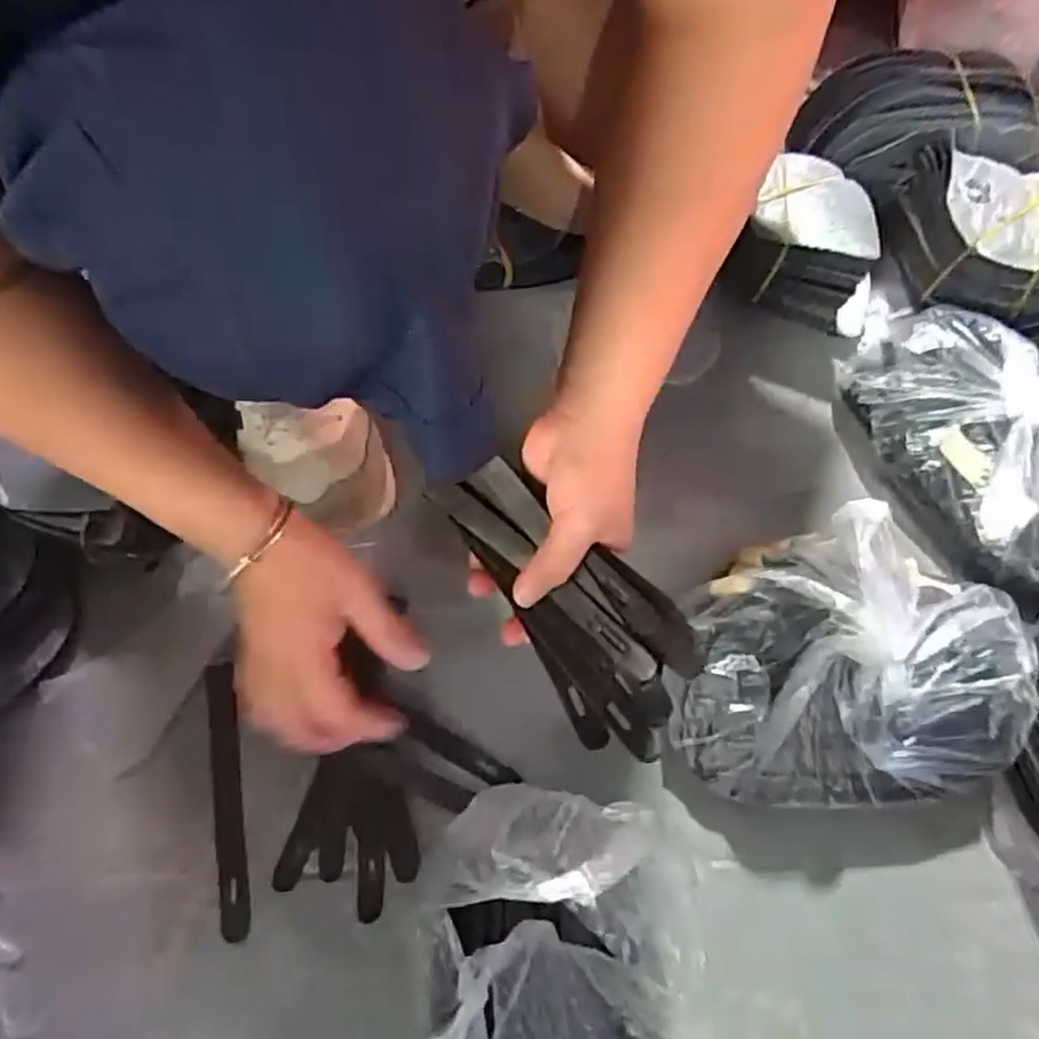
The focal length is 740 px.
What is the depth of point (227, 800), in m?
0.465
